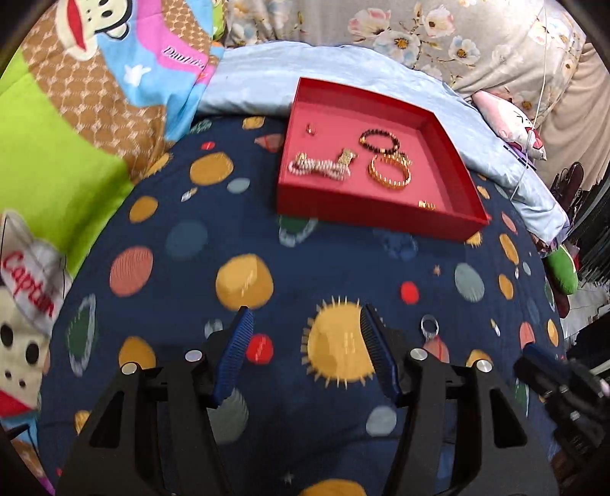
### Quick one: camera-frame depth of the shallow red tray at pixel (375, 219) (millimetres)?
approximately 221 mm

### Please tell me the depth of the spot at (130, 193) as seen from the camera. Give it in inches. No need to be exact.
approximately 9 in

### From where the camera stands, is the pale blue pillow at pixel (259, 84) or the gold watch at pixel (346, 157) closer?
the gold watch

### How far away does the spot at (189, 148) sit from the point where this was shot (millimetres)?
approximately 282 mm

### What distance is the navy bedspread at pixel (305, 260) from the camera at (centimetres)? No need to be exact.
approximately 20 cm

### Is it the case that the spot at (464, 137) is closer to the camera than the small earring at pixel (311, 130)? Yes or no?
no

